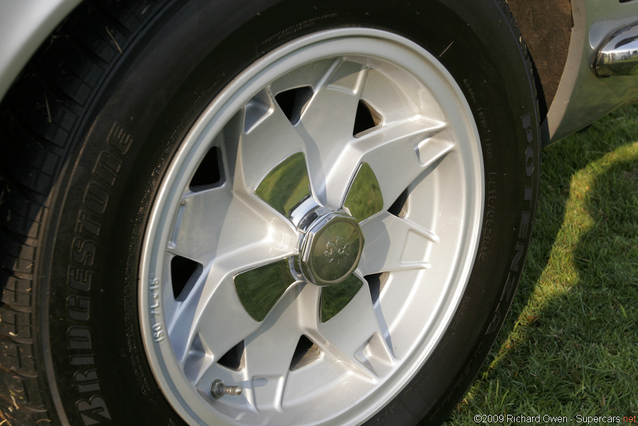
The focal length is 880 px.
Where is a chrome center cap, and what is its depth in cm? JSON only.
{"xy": [331, 249], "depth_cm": 84.6}
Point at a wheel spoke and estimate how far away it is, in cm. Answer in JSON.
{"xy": [331, 127], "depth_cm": 87.6}
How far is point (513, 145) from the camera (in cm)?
94.5
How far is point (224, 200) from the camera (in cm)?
82.2
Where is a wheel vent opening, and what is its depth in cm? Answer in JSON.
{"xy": [184, 275], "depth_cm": 94.6}
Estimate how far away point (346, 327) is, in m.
0.951
